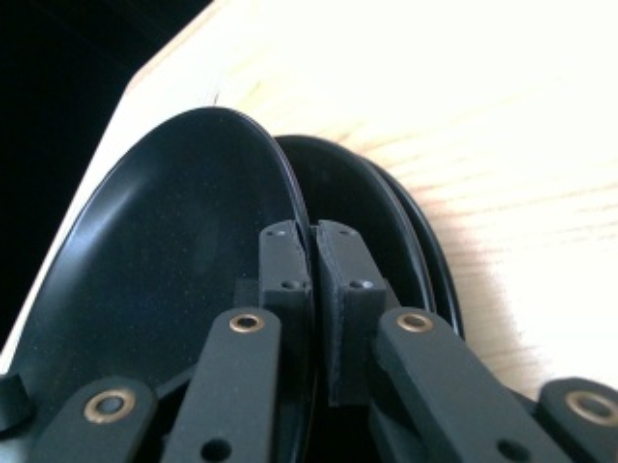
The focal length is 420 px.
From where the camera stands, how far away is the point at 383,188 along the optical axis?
0.129 metres

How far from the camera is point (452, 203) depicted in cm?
15.7

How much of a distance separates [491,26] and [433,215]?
9.2 cm

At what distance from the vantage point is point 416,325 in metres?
0.071

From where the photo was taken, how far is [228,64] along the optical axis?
14.99 inches

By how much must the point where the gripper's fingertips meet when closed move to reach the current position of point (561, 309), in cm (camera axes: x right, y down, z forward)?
(6.9, 1.5, 0.7)

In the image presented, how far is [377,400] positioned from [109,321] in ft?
0.551

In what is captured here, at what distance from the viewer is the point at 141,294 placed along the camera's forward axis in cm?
19.1

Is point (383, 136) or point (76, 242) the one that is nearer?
point (383, 136)

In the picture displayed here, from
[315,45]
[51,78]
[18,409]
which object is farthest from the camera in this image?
[51,78]

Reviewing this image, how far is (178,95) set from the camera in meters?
0.440

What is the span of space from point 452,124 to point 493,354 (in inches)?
3.66

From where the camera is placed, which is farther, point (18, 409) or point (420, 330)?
point (18, 409)

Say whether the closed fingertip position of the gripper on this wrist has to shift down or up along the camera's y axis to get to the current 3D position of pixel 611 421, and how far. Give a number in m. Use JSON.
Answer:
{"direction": "down", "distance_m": 0.017}

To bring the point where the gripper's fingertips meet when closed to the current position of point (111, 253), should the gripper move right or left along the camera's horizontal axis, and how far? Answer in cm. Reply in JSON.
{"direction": "left", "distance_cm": 10.3}

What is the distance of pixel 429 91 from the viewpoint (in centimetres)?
19.3

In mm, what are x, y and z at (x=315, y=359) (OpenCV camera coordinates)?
(1, 26, 84)

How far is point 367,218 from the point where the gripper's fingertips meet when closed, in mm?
23

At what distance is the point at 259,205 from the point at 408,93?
100mm

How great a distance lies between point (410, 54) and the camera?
0.213 metres

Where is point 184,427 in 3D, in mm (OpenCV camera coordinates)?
(-15, 23, 48)

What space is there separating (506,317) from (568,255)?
24 mm

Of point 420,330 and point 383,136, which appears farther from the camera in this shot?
point 383,136

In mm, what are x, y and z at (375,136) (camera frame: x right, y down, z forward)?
(31, -45, 202)

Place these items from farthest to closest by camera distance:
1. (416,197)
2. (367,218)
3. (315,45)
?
(315,45)
(416,197)
(367,218)

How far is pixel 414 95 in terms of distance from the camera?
19.7cm

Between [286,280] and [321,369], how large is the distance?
2.0 cm
